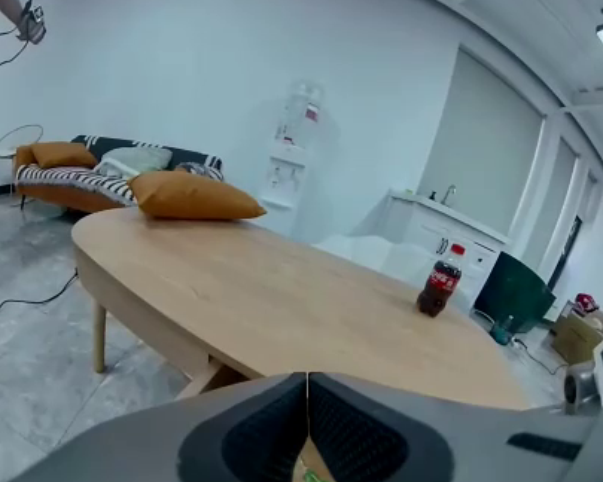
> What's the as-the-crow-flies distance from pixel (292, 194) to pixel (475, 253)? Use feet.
Somewhere around 4.8 ft.
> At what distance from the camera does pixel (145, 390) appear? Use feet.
1.6 ft or so.
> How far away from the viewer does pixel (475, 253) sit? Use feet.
4.9 ft or so.
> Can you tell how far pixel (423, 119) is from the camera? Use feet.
5.4 ft.
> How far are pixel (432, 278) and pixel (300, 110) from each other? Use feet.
Roughly 4.5 ft in a straight line.
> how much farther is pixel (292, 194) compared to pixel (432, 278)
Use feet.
Looks like 3.6 ft.
